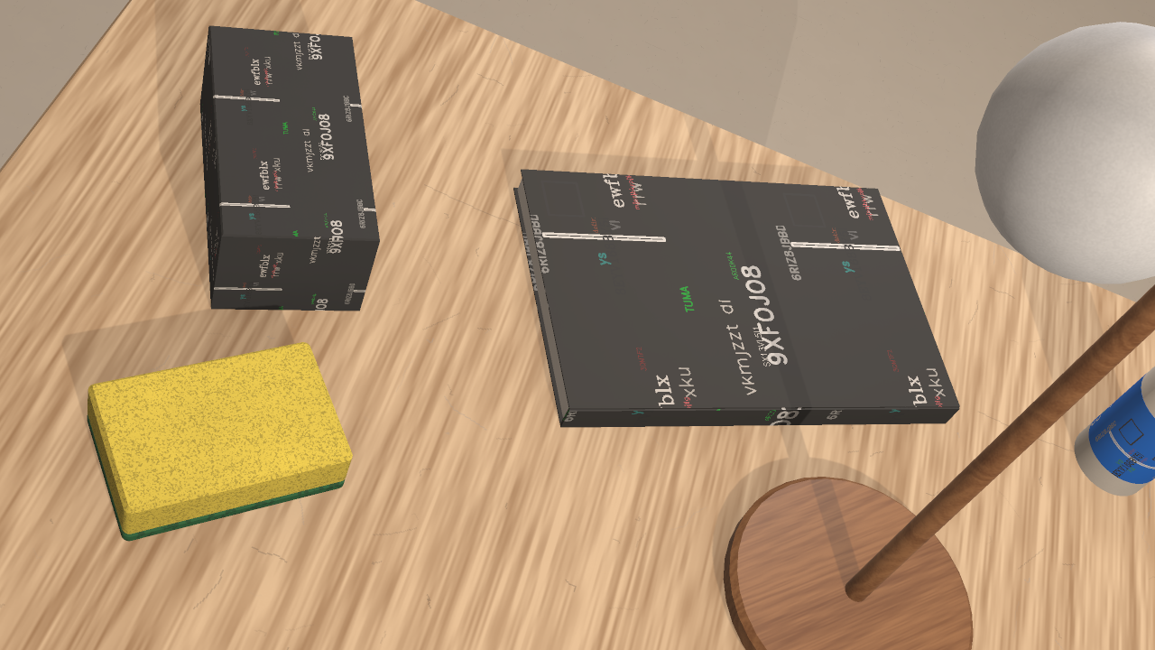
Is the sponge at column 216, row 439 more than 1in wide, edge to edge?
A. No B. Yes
B.
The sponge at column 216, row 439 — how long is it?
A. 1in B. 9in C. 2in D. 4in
D.
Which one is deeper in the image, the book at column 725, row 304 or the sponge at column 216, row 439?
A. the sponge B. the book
B.
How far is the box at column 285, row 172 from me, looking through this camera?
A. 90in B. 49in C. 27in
C.
